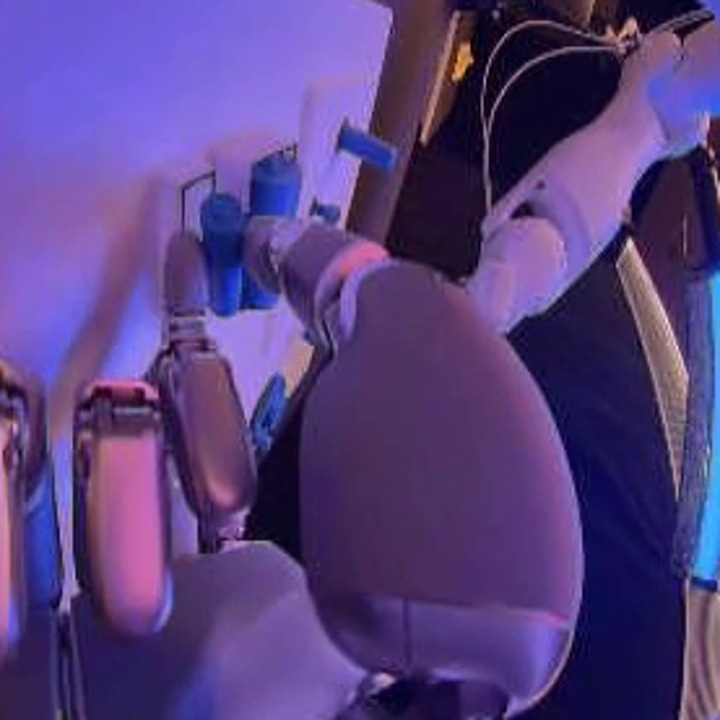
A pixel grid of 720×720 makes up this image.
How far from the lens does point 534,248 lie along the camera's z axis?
1.201 ft

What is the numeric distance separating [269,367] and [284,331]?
0.03 meters

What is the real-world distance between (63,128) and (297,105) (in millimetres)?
140

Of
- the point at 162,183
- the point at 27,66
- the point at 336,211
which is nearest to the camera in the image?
the point at 27,66

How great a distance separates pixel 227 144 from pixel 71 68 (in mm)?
80

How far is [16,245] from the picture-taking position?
0.194ft

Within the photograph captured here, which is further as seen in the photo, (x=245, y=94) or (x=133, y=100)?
(x=245, y=94)

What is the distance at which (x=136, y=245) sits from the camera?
0.347ft

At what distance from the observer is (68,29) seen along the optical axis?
5.0 cm

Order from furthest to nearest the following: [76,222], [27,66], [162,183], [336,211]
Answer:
[336,211]
[162,183]
[76,222]
[27,66]

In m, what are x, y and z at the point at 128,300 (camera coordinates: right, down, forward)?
(-0.087, -0.019, 0.112)

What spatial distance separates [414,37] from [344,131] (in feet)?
0.80

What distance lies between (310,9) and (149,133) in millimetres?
117

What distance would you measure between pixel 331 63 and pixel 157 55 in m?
0.14

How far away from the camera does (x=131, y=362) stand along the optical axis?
127 millimetres

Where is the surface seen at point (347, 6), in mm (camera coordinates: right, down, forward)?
(5, -181, 184)

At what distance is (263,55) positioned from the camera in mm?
131

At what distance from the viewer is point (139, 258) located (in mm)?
109

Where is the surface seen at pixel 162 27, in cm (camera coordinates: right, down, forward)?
(-5.5, -8.5, 7.7)

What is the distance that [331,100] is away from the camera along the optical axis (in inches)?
8.43

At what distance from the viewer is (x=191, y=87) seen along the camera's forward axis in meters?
0.10

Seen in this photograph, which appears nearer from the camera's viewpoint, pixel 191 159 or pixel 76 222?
pixel 76 222

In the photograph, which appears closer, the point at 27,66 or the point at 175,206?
the point at 27,66
